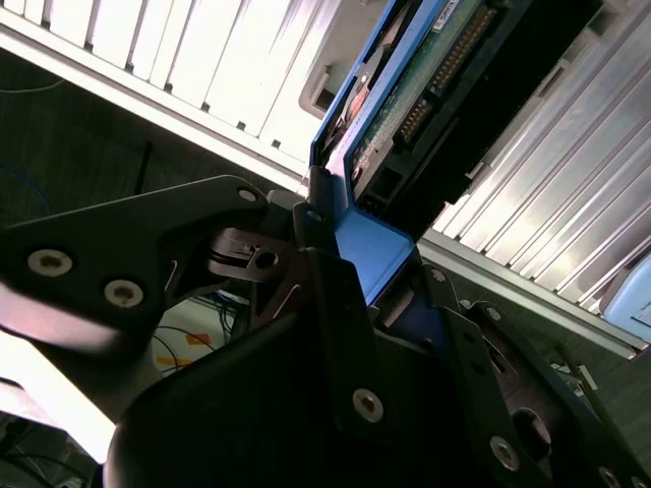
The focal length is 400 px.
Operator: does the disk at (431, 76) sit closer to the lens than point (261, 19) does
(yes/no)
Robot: yes
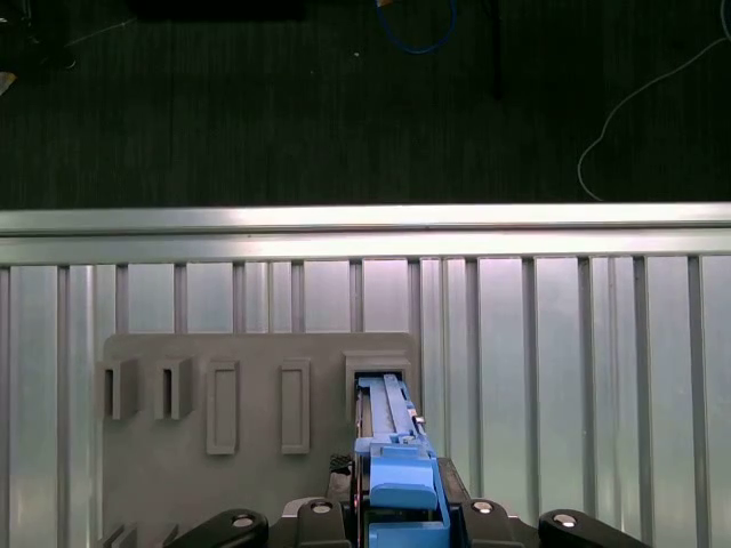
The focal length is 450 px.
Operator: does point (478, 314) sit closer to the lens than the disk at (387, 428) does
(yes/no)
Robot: no
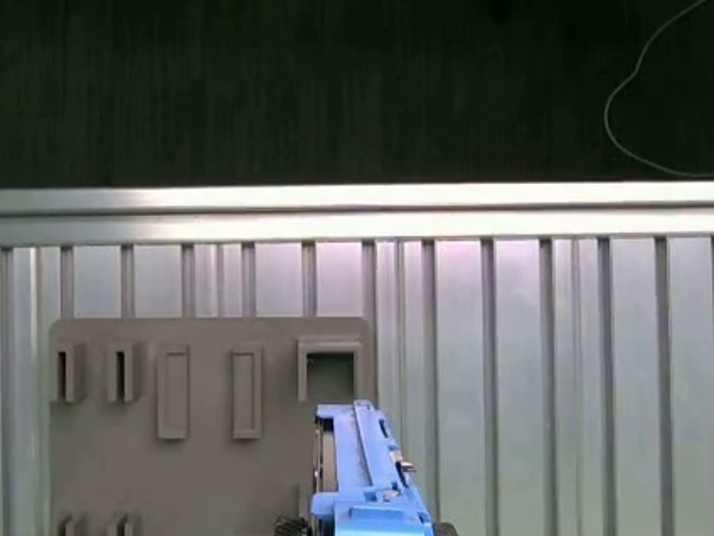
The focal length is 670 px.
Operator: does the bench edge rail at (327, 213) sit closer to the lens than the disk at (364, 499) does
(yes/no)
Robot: no
